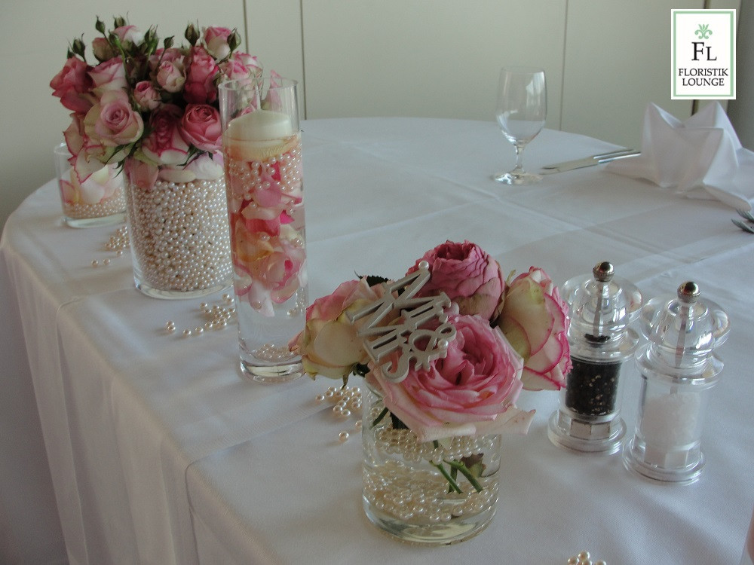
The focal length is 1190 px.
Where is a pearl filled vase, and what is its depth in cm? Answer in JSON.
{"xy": [426, 480], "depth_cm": 73.0}
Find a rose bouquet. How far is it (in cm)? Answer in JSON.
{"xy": [438, 379], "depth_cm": 67.3}
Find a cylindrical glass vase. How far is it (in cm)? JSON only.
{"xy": [265, 222], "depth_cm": 90.1}
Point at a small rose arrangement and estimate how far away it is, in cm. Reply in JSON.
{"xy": [470, 361], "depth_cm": 68.7}
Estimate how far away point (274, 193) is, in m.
0.89
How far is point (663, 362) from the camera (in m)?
0.80
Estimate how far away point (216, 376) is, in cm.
95.6
